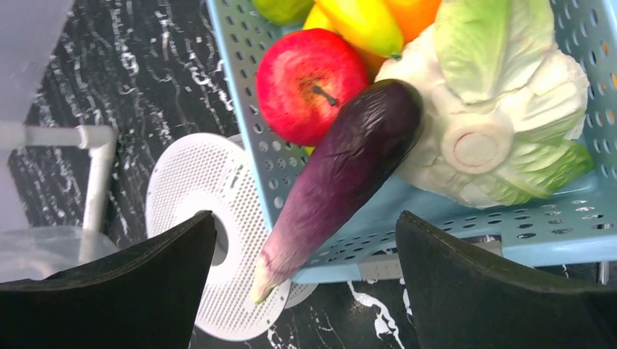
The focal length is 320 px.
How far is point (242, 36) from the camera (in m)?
0.252
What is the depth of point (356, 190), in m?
0.165
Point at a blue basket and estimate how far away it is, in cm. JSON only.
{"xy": [556, 232], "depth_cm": 15.7}
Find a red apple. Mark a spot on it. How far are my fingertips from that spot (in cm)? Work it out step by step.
Where the fingertips would meet: pixel (305, 218), depth: about 14.9 cm
Red apple: pixel (311, 70), depth: about 18.8 cm
Ahead = object depth - fingertip depth = 18.8 - 14.9 = 3.9 cm
Right of the fingertips: about 0.3 cm
Down from the fingertips: about -8.3 cm
Straight-line distance = sqrt(ahead^2 + right^2 + down^2) = sqrt(3.9^2 + 0.3^2 + (-8.3)^2) = 9.2 cm
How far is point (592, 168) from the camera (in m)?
0.173
